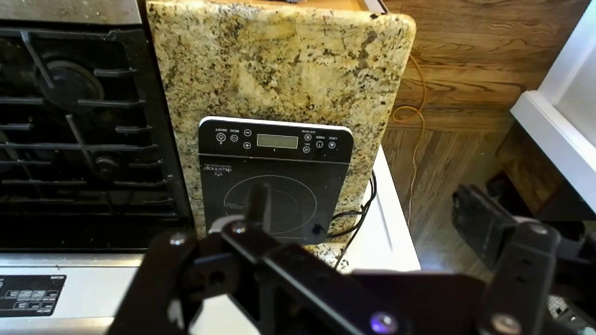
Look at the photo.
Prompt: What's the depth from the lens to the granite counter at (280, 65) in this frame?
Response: 59.4 centimeters.

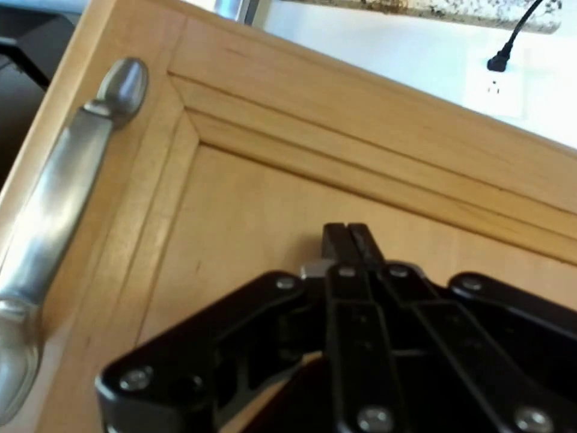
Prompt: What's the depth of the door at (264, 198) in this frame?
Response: 18.0 centimeters.

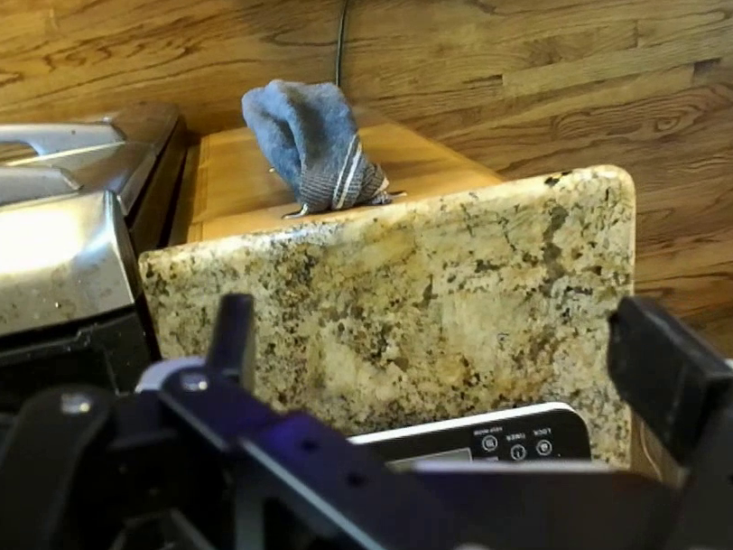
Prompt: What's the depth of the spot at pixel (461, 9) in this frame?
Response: 144.0 centimeters.

